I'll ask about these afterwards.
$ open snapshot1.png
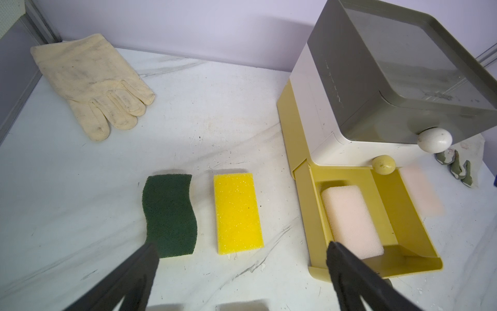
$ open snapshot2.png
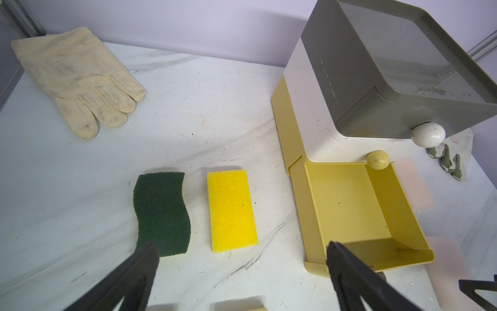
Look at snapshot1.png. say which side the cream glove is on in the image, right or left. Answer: left
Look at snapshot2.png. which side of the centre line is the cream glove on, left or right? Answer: left
